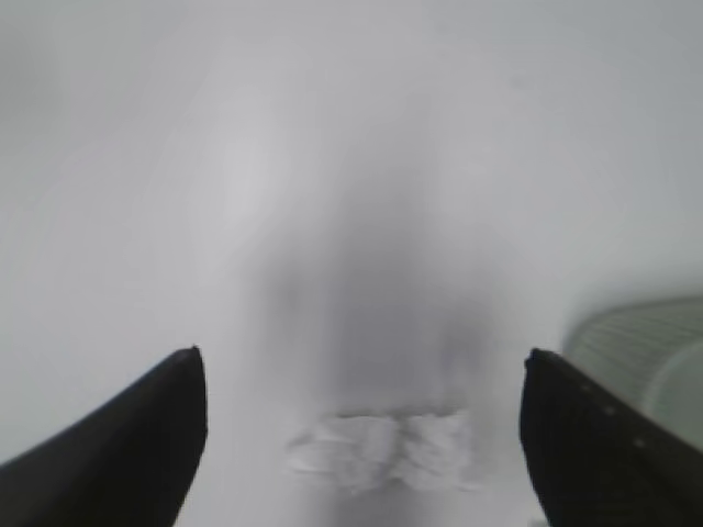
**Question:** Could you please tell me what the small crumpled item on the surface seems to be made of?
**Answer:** It seems to be made of thin, soft paper, like a tissue.

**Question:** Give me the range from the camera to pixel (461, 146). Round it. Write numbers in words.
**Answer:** twenty-nine centimetres

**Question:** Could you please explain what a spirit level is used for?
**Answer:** A spirit level is used to check whether a surface is perfectly horizontal or vertical.

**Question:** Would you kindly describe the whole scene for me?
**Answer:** The view looks down on a pale, plain surface with soft shadows across it. Two dark gripper fingers reach in from the lower corners, with a crumpled white item lying between them. Part of a rounded grey-green object is visible at the right edge.

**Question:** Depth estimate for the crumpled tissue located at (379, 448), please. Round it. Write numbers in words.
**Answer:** twenty-eight centimetres

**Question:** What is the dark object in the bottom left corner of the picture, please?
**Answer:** A black gripper finger

